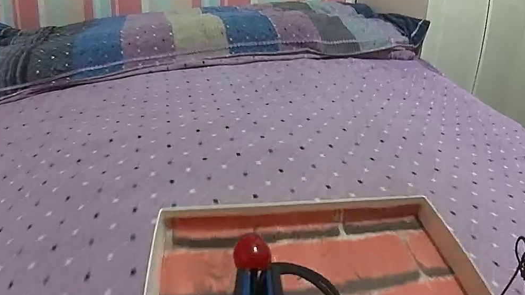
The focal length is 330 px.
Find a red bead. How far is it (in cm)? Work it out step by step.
Location: (251, 251)
Edge pixels: (233, 252), (270, 252)
Size in the image = 270 - 233 = 37 px
Actual size ≈ 1.4 cm
Distance from the camera = focal length · actual size / size in the image = 330 · 1.4 / 37 = 12.5 cm
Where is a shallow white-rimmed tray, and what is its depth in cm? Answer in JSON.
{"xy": [461, 254], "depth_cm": 30.6}
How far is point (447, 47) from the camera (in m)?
1.13
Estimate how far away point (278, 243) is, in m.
0.36
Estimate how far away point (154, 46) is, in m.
0.88
